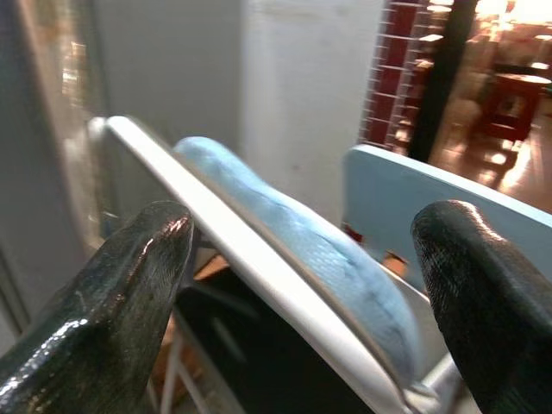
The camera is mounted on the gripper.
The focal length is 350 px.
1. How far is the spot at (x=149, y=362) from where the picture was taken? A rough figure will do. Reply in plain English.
From the look of it, the spot at (x=149, y=362) is 77 millimetres from the camera.
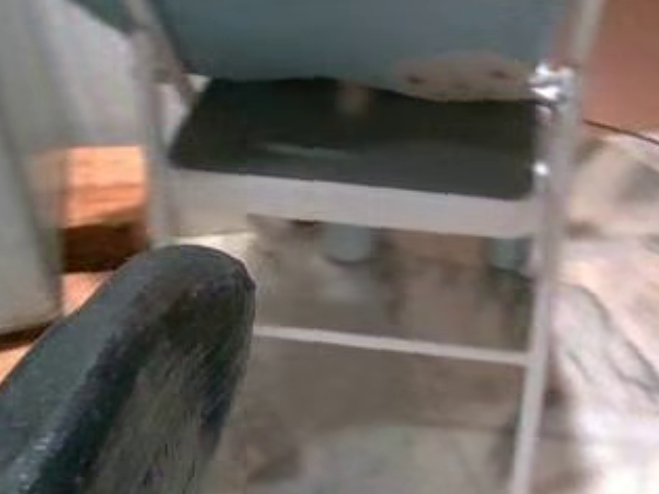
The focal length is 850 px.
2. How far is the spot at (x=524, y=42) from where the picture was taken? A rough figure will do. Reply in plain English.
From the look of it, the spot at (x=524, y=42) is 791 millimetres from the camera.
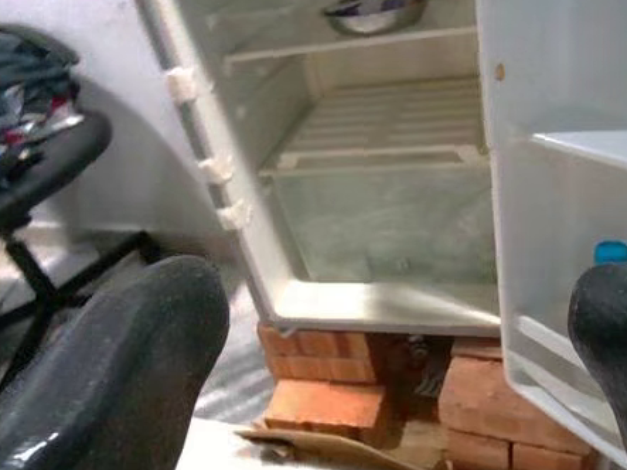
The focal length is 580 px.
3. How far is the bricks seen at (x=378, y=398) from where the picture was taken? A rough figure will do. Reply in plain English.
From the look of it, the bricks seen at (x=378, y=398) are 943 millimetres from the camera.
